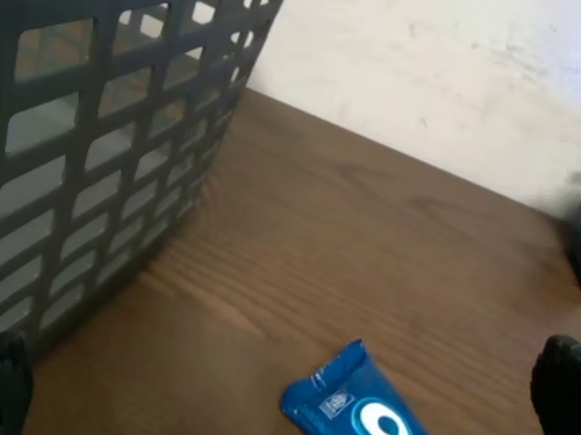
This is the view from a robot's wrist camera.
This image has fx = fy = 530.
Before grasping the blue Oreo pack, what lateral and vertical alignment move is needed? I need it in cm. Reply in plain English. To center the blue Oreo pack on the tool axis, the gripper moves 3.5 cm right and 15.4 cm down.
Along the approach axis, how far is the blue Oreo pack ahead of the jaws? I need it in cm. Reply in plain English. The gripper's remaining advance to be level with the blue Oreo pack is 12.2 cm.
